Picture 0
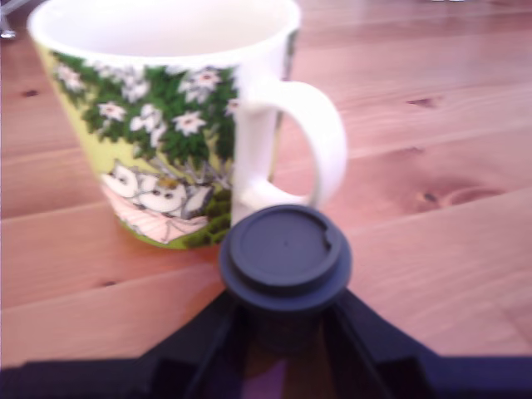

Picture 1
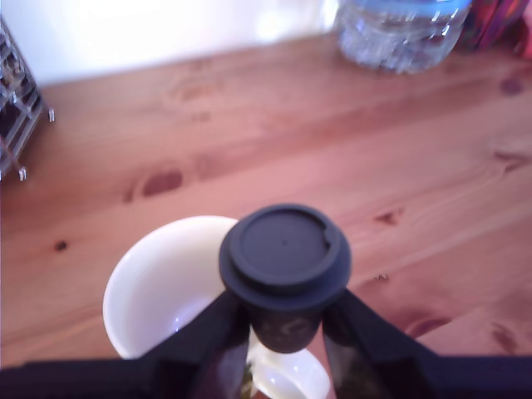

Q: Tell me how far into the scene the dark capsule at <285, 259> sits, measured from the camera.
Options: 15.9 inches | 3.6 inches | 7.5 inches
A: 3.6 inches
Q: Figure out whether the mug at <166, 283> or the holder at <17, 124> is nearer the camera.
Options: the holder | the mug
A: the mug
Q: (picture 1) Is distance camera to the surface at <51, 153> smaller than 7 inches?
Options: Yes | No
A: No
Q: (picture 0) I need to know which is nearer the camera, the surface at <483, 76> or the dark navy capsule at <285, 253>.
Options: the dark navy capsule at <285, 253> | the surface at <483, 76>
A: the dark navy capsule at <285, 253>
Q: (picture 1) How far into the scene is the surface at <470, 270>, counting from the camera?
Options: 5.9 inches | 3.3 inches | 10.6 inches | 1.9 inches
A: 10.6 inches
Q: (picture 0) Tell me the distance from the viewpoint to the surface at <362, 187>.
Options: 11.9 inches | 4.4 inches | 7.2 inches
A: 7.2 inches
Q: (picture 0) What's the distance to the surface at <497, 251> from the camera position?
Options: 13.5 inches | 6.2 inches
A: 6.2 inches
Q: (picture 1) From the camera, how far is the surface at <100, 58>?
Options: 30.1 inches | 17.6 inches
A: 17.6 inches
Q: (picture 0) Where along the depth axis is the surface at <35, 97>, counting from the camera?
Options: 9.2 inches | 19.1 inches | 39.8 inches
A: 9.2 inches
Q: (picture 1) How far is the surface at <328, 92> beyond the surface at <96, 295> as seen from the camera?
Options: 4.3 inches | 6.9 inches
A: 6.9 inches
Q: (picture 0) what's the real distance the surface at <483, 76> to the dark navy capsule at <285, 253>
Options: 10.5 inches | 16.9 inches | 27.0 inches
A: 10.5 inches
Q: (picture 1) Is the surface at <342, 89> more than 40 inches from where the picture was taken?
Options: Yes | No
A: No
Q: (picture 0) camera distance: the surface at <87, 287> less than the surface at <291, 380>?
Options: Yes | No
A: No
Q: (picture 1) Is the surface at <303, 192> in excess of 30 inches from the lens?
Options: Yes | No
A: No
